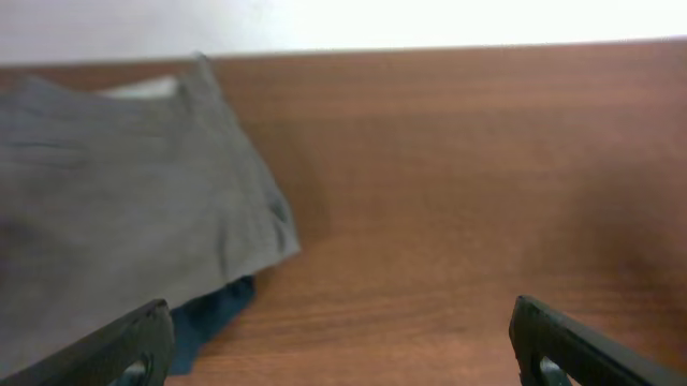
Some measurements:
with the cloth at (146,212) as reference, is the navy garment at (206,314) up or down in the image

Down

In the photo, do the fingertips sit to the right or to the left of the navy garment at (206,314)?

Right

gripper needs to line up with the cloth at (146,212) — move left or right?

Left

Would moving the gripper ahead by 30 cm leave its fingertips short of the cloth at (146,212)?

No

